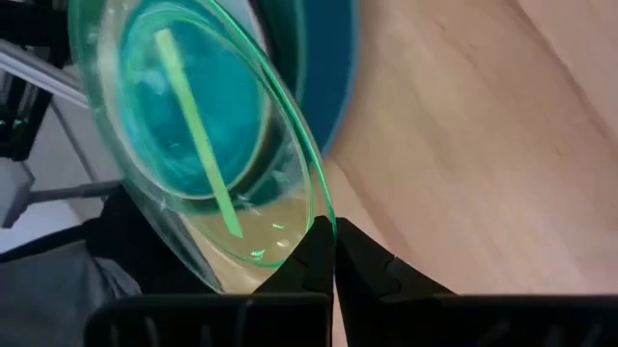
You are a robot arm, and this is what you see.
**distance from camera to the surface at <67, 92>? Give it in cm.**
Maybe 33.4cm.

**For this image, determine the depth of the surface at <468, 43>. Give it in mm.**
It's roughly 170mm from the lens.

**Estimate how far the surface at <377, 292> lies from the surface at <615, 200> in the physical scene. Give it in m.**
I'd say 0.169m.

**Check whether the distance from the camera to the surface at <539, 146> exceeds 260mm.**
No

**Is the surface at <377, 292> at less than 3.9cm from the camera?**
No

